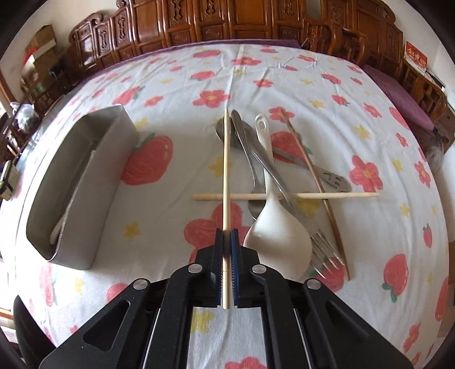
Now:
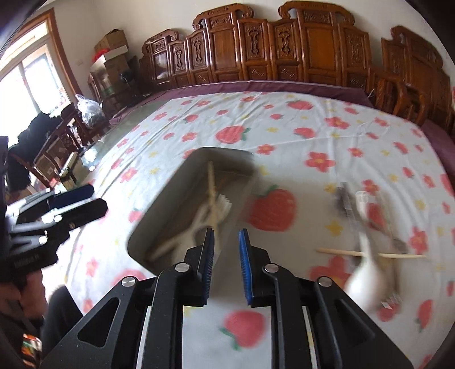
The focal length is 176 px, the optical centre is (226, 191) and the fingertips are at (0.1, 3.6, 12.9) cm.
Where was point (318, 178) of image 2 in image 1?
[205, 114]
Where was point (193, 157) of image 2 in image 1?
[75, 128]
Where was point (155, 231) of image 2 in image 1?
[49, 212]
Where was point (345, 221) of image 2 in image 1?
[237, 156]
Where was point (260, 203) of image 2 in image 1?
[134, 156]
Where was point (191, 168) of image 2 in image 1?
[75, 139]
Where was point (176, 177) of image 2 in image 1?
[60, 152]
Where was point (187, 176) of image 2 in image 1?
[72, 149]
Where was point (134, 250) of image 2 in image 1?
[32, 235]
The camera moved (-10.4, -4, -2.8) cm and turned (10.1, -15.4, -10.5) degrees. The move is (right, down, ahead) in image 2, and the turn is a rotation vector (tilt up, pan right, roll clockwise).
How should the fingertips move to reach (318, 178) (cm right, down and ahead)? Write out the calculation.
Same point in image 1: (205, 114)
Lens distortion: too large to triangulate
Estimated depth: about 26.5 cm
Right of the camera: about 15.3 cm
Down from the camera: about -2.3 cm
Offset = (right, down, depth) - fingertips = (15.3, -2.3, 26.5) - (0.1, 3.6, 12.9) = (15.2, -5.9, 13.6) cm
If I closed now, would that point be between the fingertips? no
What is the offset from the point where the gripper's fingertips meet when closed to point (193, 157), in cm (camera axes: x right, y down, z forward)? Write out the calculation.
Same point in image 1: (75, 128)
Lens distortion: too large to triangulate
Estimated depth: about 28.8 cm
Right of the camera: about -5.5 cm
Down from the camera: about -5.8 cm
Offset = (right, down, depth) - fingertips = (-5.5, -5.8, 28.8) - (0.1, 3.6, 12.9) = (-5.6, -9.4, 15.9) cm
If I closed now, would that point be between the fingertips? no
